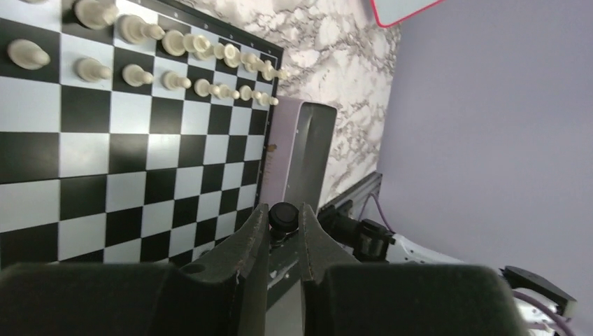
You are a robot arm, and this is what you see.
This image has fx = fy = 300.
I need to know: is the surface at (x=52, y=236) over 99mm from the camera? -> yes
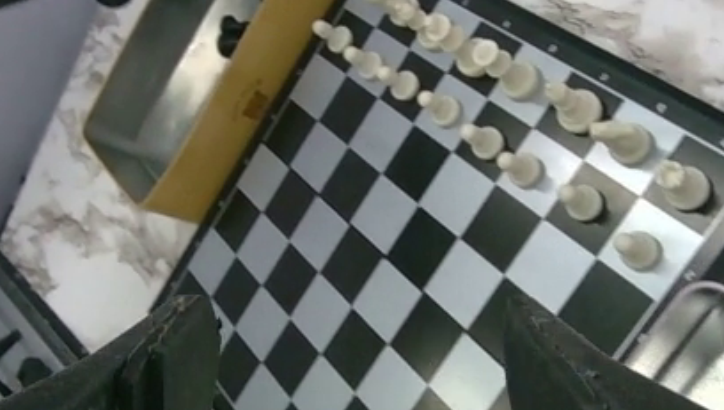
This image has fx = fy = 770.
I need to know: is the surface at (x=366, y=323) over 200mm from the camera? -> yes
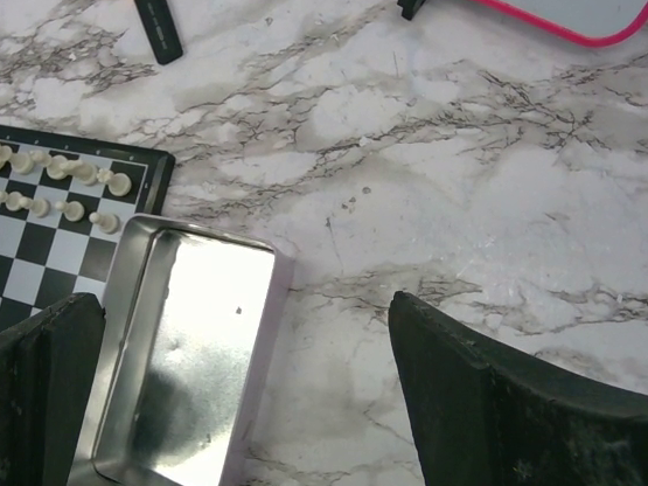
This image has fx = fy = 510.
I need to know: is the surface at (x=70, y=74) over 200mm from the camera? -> yes
